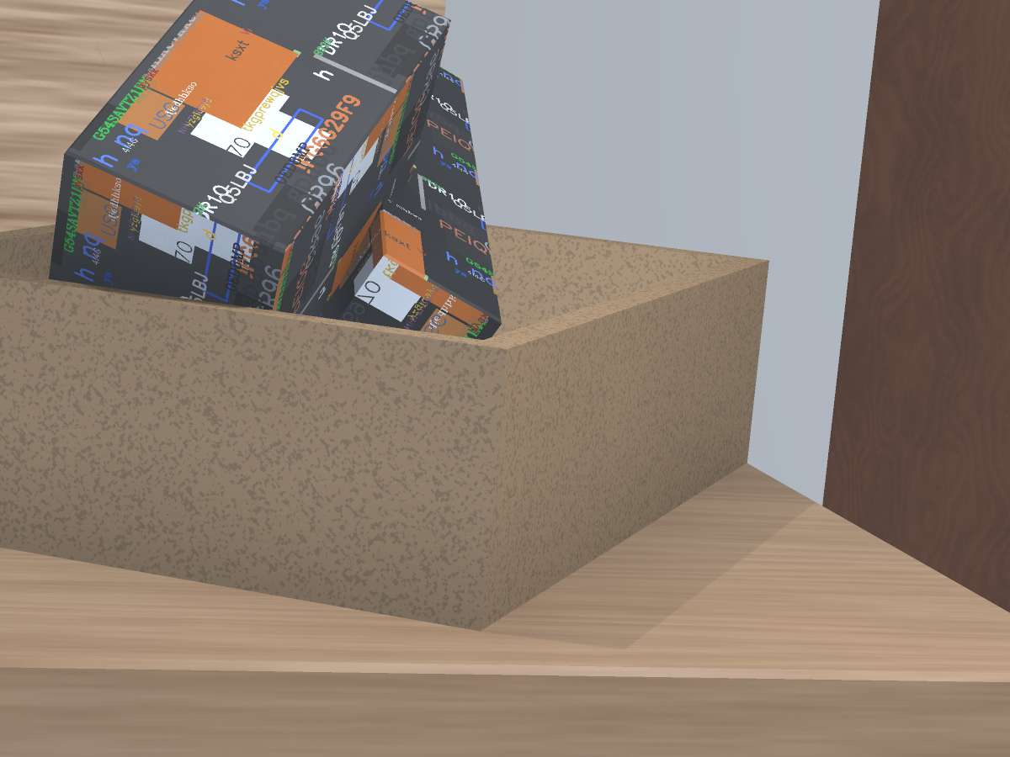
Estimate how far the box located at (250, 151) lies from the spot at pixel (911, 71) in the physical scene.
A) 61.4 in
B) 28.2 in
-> B
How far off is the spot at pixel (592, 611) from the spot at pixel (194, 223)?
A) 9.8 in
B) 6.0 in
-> B
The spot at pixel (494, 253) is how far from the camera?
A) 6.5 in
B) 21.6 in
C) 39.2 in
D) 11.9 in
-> C
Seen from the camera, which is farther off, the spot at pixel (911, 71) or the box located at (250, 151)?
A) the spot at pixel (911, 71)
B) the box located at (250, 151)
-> A
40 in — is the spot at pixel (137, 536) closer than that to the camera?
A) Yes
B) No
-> A
